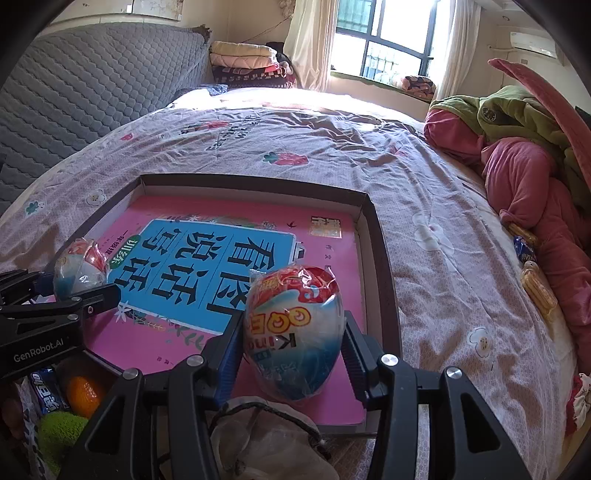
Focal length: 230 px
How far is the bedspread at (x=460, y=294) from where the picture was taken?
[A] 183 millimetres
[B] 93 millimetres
A

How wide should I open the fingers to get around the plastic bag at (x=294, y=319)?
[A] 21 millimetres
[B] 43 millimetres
B

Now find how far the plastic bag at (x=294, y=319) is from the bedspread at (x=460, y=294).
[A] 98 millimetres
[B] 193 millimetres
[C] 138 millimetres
B

